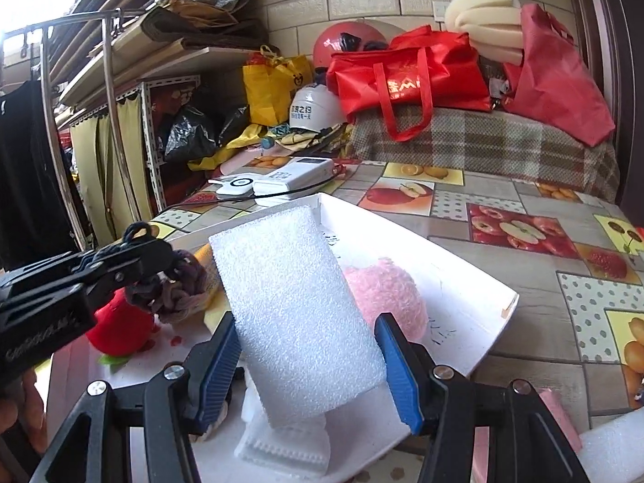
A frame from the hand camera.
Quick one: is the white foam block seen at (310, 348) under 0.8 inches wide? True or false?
False.

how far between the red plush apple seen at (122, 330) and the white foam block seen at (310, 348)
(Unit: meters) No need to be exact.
0.15 meters.

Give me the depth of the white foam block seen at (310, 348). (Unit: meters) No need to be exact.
0.10 meters.

